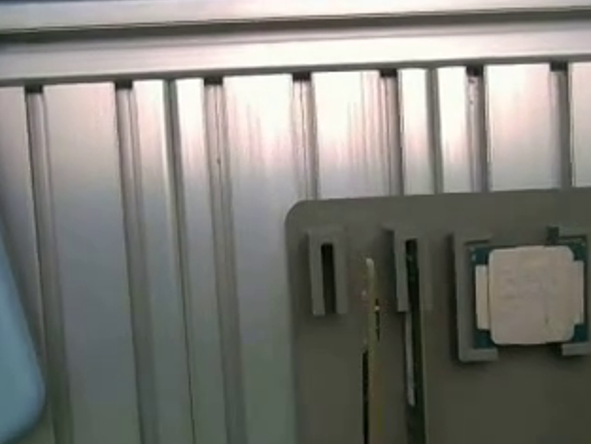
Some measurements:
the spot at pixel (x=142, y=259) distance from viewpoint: 34 cm
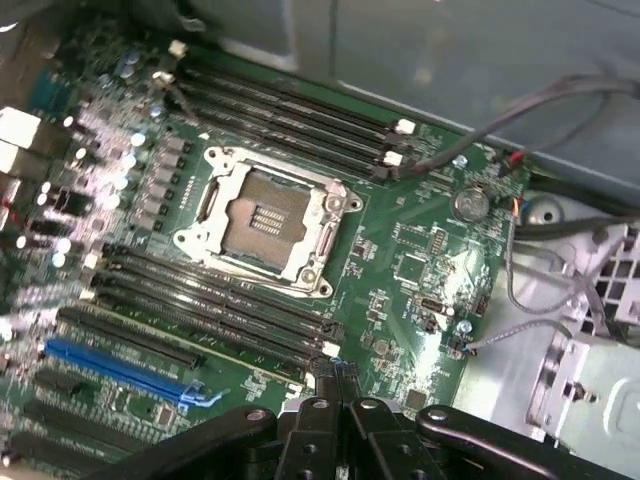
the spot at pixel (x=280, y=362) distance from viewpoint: 24 cm
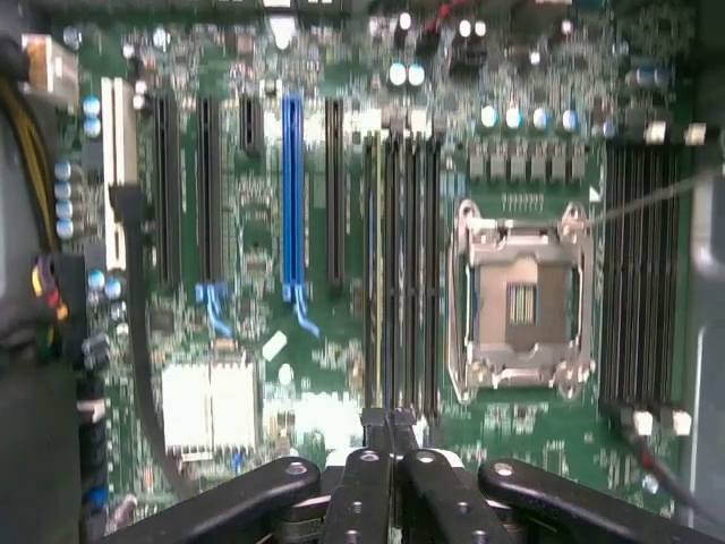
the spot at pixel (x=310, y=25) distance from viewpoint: 22 cm
